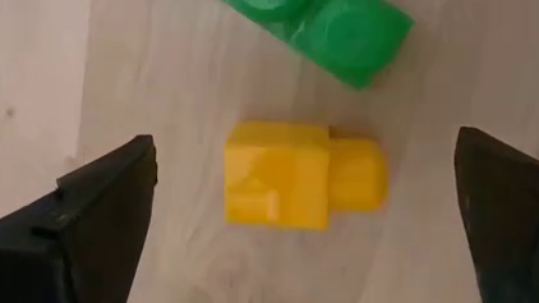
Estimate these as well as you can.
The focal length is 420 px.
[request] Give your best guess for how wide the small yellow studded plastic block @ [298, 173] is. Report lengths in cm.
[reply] 3.8 centimetres
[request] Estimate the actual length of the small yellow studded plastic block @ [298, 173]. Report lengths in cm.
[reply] 5.8 centimetres
